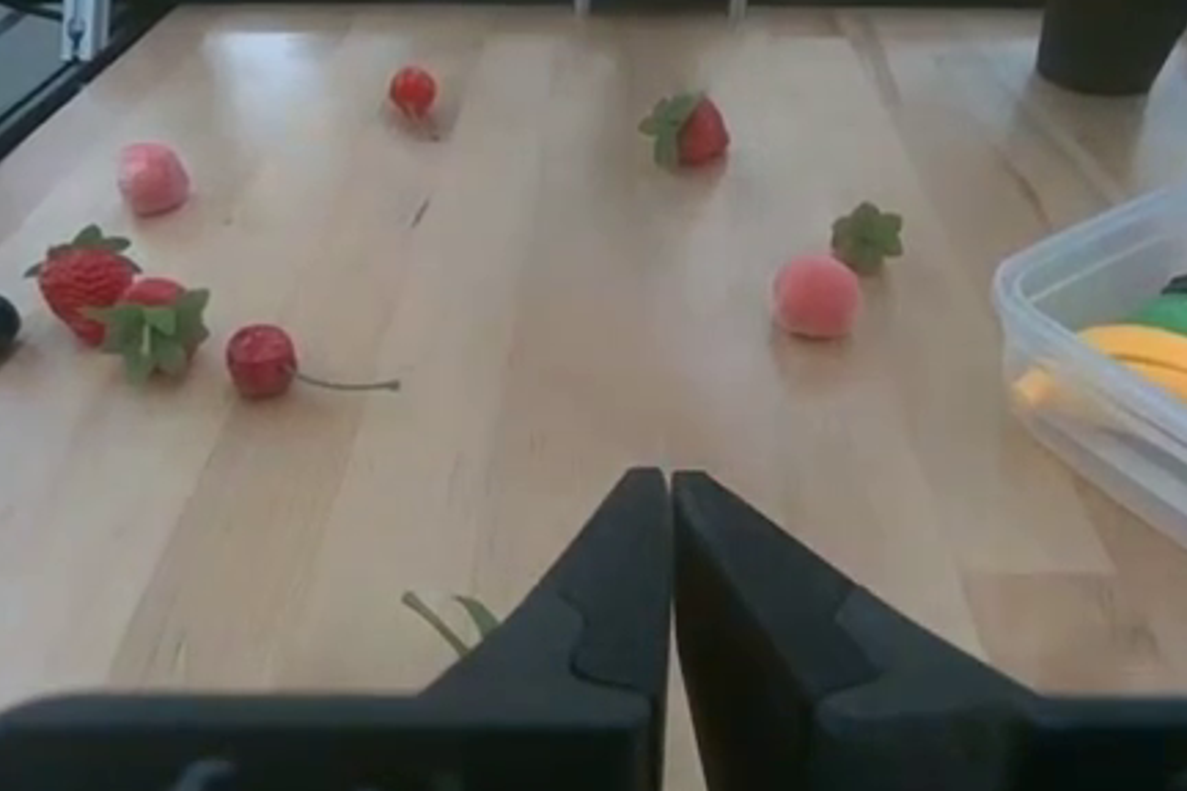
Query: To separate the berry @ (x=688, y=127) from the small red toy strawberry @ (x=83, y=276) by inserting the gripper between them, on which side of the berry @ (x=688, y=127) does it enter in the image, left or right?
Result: Left
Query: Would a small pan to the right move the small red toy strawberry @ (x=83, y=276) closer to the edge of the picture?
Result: Yes
